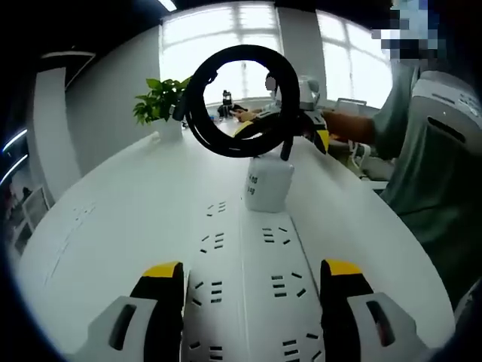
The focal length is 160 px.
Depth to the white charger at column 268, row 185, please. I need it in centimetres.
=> It's about 13.8 cm away.
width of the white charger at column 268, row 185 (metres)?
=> 0.039 m or so.
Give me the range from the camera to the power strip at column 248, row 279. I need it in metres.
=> 0.094 m.
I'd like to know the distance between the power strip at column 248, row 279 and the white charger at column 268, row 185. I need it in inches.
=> Straight line: 3.1 in.
